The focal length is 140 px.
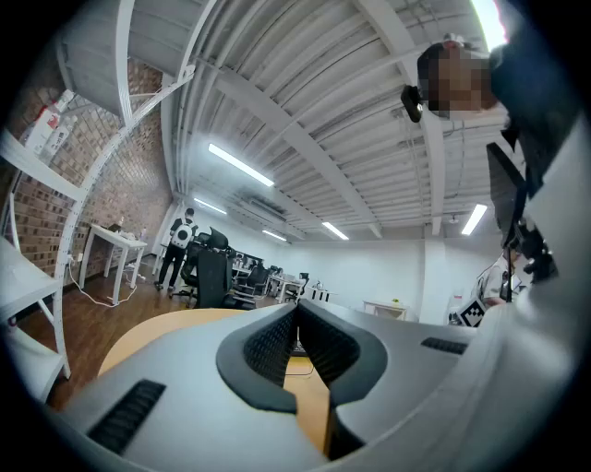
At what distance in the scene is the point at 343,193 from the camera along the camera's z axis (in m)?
2.481

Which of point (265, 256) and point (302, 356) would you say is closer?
point (302, 356)

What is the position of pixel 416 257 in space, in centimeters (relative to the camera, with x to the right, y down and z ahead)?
(303.5, 55.4, 290.9)

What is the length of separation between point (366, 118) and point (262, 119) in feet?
4.206

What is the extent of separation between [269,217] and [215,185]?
5.948ft

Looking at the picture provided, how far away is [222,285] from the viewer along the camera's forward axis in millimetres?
1240

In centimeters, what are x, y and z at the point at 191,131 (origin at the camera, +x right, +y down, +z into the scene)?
(-159.1, -158.7, 150.1)

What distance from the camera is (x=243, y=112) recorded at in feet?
4.990

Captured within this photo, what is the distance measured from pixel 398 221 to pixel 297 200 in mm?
2772

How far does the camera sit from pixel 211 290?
3.428 ft

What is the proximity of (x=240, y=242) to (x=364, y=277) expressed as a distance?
411.0cm

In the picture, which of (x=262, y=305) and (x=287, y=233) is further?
(x=287, y=233)

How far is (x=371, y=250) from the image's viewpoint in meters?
3.799

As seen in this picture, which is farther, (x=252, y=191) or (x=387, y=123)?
(x=252, y=191)

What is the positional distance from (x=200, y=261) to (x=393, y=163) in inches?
109.84

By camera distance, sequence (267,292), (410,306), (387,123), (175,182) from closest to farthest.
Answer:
(387,123)
(410,306)
(175,182)
(267,292)

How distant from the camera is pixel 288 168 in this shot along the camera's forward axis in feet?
8.252

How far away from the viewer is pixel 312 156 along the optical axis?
1.899 metres

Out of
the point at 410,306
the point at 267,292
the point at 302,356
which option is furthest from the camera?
the point at 267,292

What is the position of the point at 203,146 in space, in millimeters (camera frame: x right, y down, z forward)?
(-1853, -1790, 2172)

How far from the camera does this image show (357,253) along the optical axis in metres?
4.041

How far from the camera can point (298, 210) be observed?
370.8 centimetres

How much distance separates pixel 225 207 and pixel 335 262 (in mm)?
3992
